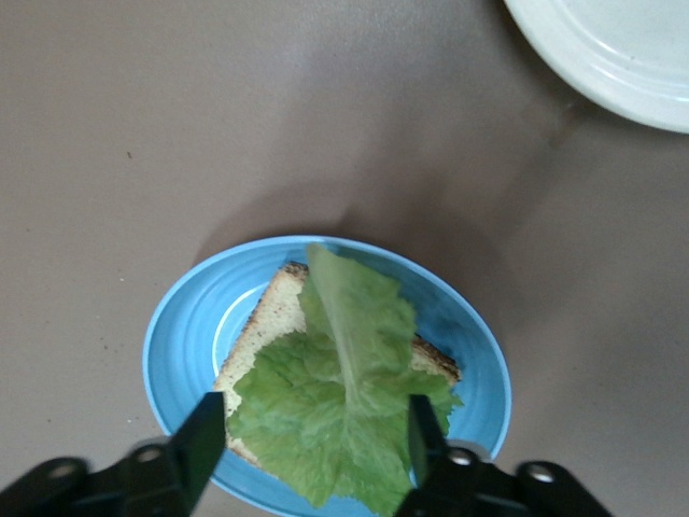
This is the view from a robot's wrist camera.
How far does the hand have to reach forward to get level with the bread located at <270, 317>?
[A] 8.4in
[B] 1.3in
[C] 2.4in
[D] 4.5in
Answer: [C] 2.4in
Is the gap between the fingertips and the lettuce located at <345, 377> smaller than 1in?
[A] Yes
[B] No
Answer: [B] No
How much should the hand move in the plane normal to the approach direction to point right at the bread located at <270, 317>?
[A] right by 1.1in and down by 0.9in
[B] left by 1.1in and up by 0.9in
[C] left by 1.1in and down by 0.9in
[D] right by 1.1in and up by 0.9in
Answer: [B] left by 1.1in and up by 0.9in
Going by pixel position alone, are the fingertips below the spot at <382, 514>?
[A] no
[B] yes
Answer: [A] no
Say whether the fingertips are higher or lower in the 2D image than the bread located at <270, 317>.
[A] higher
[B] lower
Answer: [B] lower
